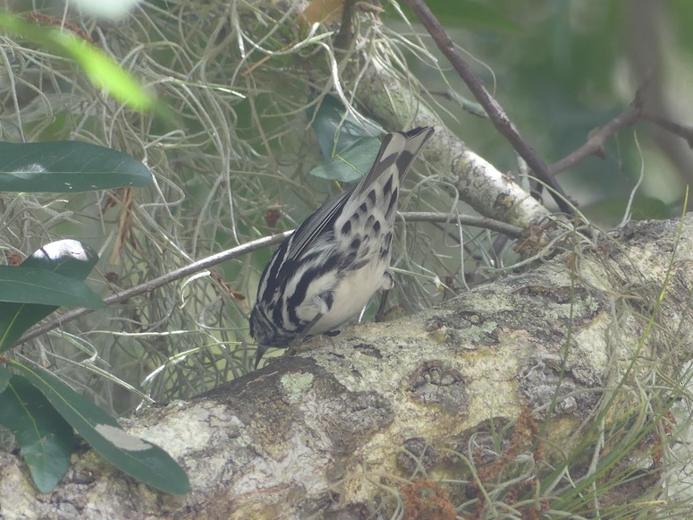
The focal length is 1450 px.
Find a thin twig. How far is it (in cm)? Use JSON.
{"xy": [244, 250], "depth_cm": 61.8}
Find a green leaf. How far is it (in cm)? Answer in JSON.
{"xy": [32, 166], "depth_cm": 52.6}
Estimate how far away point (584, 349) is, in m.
0.557
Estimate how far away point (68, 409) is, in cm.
49.0
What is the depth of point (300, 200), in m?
0.751
